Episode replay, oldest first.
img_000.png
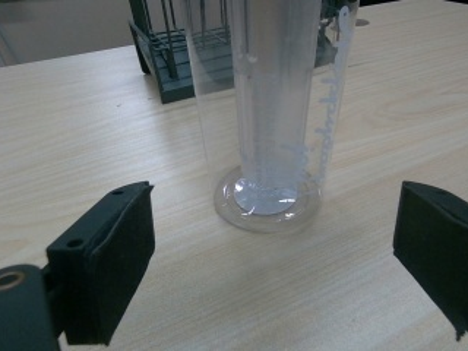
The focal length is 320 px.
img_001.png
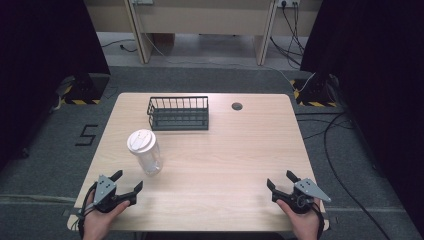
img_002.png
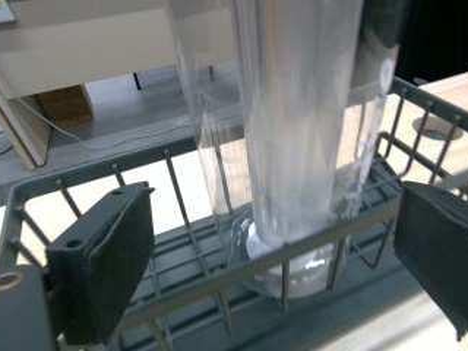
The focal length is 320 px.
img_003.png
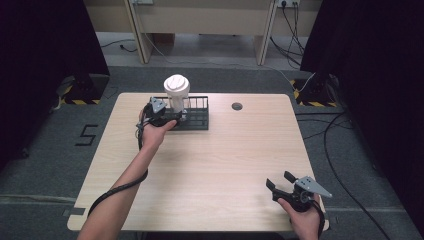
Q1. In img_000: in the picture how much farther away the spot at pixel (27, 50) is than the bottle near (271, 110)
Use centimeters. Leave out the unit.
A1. 124.8

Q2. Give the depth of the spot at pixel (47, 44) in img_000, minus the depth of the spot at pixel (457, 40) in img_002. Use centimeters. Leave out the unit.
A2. 31.4

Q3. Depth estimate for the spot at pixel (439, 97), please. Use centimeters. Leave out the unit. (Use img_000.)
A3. 30.4

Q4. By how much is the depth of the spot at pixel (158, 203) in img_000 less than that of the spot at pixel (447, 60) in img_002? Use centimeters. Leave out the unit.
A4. 93.9

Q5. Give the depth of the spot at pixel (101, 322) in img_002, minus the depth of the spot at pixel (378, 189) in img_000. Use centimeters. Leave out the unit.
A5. -13.4

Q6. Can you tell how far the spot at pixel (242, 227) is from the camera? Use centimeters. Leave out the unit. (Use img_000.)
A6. 18.4

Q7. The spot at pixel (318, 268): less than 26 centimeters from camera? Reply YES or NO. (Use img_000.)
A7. YES

